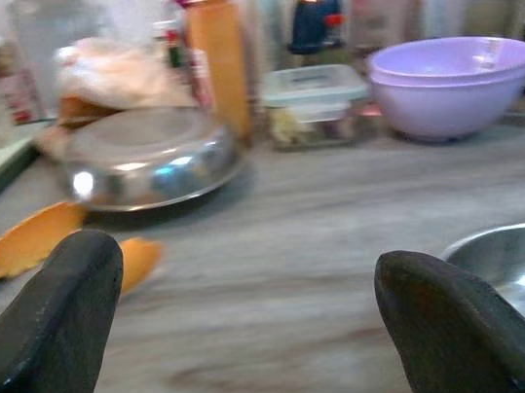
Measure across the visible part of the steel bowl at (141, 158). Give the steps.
Actual span ≈ 14.6 cm
Endpoints: (63, 172), (235, 143)
Span in the image = √((235 − 63)² + (172 − 143)²) = 174 px
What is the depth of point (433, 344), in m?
0.08
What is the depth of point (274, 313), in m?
0.21
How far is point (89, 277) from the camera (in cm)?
7.7
